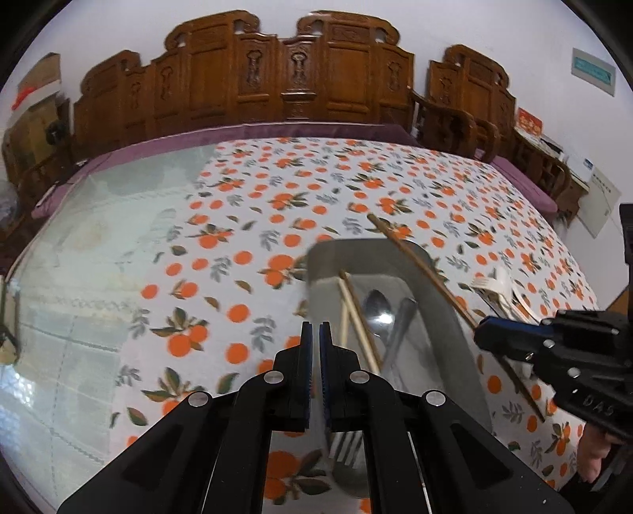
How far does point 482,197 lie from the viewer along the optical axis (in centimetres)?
43.7

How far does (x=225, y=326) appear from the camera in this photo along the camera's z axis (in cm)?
21.8

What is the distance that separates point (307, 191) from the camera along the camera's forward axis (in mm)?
377

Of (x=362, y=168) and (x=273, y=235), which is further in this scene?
(x=362, y=168)

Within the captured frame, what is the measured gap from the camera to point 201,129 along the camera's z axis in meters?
0.98

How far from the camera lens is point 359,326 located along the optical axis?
22.2 centimetres

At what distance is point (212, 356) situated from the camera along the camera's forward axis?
196 millimetres

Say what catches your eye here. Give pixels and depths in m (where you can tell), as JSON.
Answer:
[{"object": "tablecloth", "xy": [245, 222], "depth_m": 0.321}, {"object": "dark wooden chopstick", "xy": [412, 253]}, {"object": "metal spoon", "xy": [380, 307], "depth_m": 0.238}, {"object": "steel tray", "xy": [328, 257], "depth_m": 0.239}, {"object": "metal fork", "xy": [346, 447], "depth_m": 0.151}]

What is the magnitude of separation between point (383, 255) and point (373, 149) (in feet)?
1.34

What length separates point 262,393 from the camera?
7.1 centimetres

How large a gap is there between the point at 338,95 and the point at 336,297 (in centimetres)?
115.2

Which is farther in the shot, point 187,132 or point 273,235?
point 187,132

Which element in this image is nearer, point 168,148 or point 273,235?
point 273,235

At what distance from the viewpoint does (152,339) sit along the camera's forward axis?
0.20 m

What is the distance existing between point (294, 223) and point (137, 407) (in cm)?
28.8

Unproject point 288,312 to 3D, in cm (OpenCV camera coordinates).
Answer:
(-2.7, 4.3, 23.3)

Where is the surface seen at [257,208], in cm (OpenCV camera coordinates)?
(-8.5, -8.8, 34.1)

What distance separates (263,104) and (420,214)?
3.392 feet
